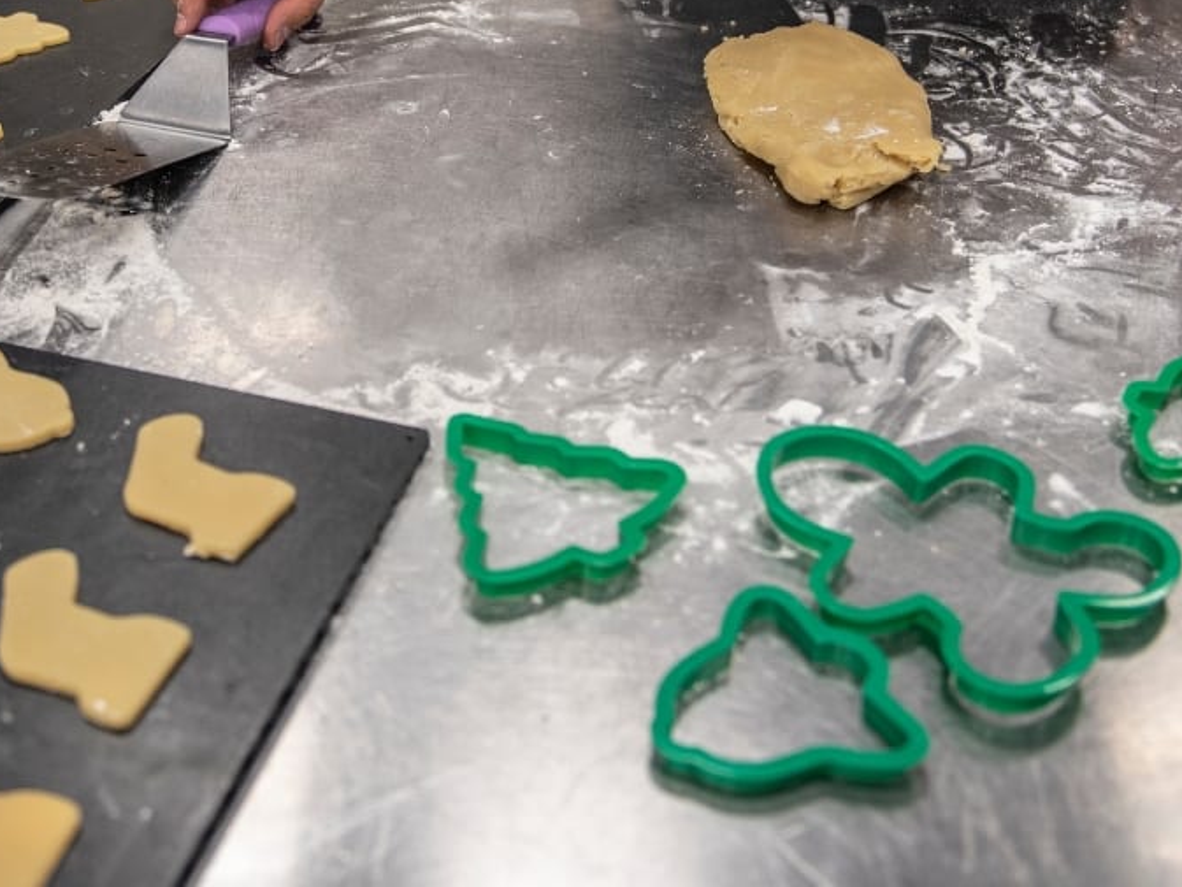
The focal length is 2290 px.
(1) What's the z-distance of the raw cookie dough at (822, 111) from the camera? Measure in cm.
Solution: 105.2
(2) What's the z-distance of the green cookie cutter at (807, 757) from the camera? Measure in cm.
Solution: 77.7
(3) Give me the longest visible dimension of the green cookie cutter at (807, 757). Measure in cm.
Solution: 9.2
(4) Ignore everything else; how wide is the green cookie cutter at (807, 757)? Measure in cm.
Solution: 6.5
